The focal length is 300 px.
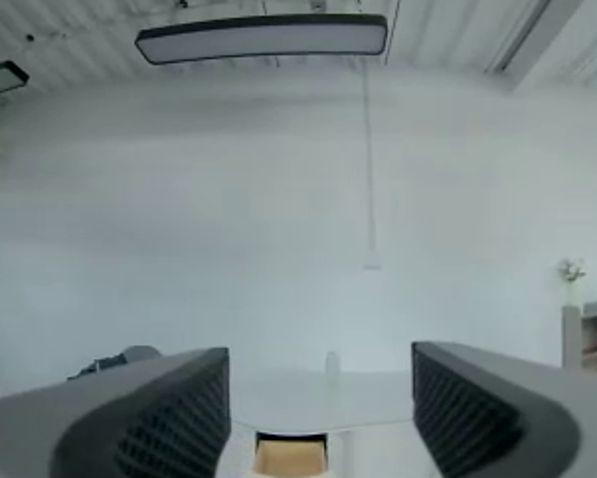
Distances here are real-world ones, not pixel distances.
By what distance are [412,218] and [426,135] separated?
1.630 ft

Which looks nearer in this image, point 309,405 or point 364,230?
point 309,405

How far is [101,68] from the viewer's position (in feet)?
5.446

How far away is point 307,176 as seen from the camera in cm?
154.8

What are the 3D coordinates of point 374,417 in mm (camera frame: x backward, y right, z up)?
(-912, 242, -600)

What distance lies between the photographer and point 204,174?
160.9 cm

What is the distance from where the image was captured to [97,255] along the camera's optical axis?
1614mm

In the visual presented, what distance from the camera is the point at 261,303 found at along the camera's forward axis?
1487mm

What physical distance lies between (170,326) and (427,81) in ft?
6.719

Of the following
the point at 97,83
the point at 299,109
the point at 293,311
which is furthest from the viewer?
the point at 97,83

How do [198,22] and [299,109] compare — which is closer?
[198,22]

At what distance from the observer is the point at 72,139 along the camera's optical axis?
1.756 metres

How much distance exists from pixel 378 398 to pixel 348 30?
1470 mm

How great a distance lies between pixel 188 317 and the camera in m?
1.516

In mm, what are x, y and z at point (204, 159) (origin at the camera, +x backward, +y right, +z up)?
(-1622, -544, 450)

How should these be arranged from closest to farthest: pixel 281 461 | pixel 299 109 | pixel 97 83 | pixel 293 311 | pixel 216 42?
pixel 281 461
pixel 216 42
pixel 293 311
pixel 299 109
pixel 97 83

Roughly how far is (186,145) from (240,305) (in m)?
0.970

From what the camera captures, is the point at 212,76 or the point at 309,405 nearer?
the point at 309,405

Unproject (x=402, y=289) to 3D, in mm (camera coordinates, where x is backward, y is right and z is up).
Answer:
(-1423, 509, -258)

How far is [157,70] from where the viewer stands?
5.609 ft

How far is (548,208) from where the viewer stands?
1378mm

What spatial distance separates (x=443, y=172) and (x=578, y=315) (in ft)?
3.602

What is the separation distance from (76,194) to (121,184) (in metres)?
0.375
